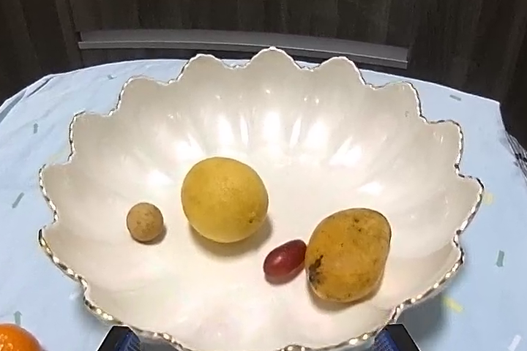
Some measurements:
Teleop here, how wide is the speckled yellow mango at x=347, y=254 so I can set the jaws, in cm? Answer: I'd say 4.9 cm.
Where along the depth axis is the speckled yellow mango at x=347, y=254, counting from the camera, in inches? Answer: Maybe 9.8 in.
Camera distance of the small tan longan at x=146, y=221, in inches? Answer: I'd estimate 11.7 in.
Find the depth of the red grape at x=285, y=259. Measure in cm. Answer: Its depth is about 27.5 cm.
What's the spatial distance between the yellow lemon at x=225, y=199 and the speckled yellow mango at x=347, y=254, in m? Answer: Approximately 0.080 m.
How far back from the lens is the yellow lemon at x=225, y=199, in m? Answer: The yellow lemon at x=225, y=199 sits about 0.272 m away.
